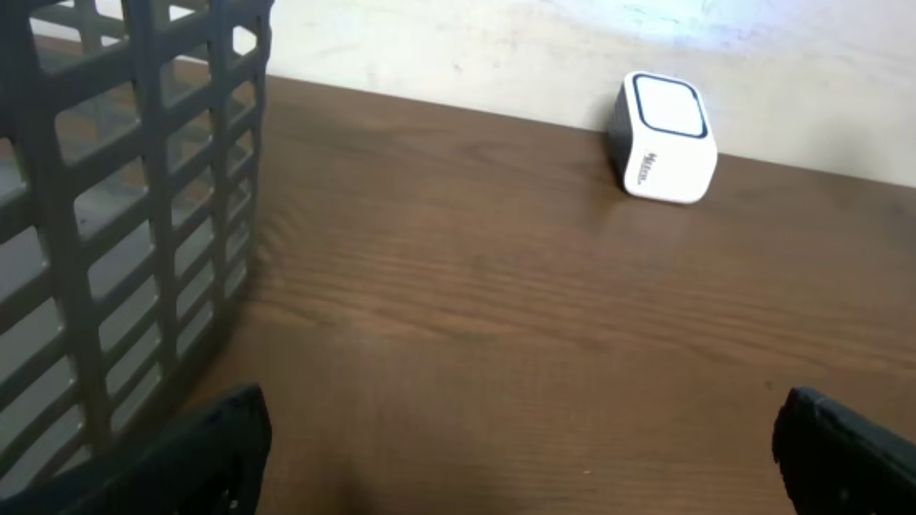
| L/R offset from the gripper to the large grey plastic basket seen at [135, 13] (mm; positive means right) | -96 |
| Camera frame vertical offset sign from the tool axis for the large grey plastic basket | up |
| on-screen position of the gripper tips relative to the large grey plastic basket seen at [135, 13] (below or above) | below |
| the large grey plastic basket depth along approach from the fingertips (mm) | 70 |
